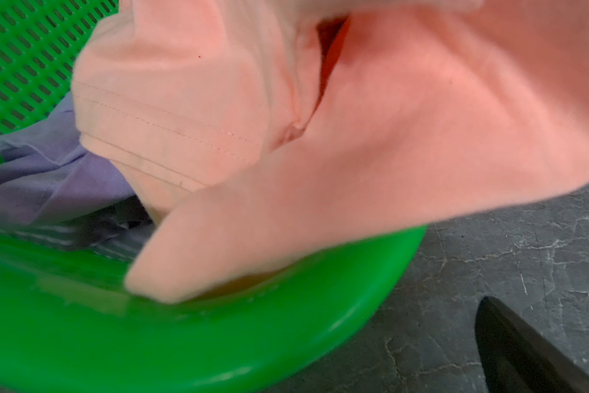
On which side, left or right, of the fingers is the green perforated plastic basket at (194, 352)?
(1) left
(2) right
(1)
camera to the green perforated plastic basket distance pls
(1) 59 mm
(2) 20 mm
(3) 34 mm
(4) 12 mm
(1)
